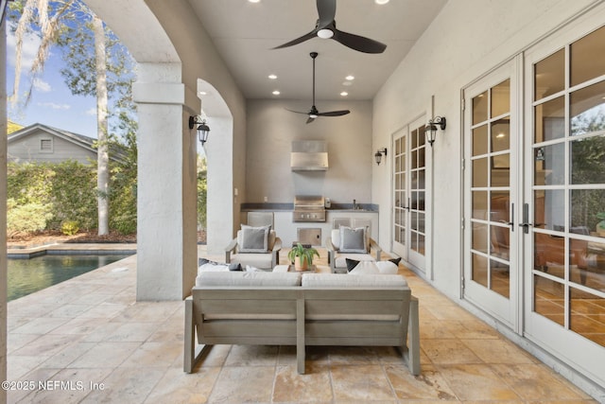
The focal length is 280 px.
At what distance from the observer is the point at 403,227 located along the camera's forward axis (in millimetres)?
5246

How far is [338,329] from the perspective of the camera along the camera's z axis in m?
2.01

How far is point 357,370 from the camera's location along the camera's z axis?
201 centimetres

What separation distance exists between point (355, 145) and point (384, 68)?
88.6 inches

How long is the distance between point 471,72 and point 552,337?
252cm

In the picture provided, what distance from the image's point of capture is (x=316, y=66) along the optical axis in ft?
17.3

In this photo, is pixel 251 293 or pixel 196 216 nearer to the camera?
pixel 251 293

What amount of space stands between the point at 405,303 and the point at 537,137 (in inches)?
66.2

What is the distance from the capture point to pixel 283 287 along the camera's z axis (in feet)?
6.41

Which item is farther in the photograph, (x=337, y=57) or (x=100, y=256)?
(x=100, y=256)

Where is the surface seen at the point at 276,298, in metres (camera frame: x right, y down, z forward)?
(-0.18, 0.65, 1.92)

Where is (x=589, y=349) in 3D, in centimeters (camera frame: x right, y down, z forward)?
(180, 93, 179)

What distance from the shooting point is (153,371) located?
1.99 m

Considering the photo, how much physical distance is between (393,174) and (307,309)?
4.40 meters

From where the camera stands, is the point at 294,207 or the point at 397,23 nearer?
the point at 397,23

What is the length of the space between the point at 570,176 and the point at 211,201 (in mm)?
5467

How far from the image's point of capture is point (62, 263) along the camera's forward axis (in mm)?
5547

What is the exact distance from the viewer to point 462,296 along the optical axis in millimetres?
3225

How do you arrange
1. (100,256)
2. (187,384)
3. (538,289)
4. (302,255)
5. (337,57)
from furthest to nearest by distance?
(100,256) > (337,57) > (302,255) > (538,289) > (187,384)

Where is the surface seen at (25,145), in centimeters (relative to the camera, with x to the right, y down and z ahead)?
(-883, -181, 905)

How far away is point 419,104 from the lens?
14.3 ft

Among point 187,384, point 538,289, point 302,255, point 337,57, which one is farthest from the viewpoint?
point 337,57

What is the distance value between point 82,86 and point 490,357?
10973 mm
